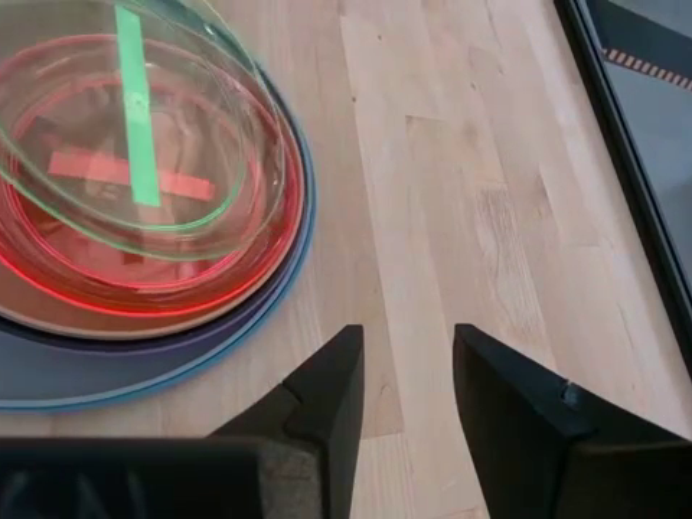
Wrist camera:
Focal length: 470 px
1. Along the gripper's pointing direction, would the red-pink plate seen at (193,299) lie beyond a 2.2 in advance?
yes
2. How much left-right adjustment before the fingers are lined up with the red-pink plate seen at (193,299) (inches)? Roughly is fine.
left: 4
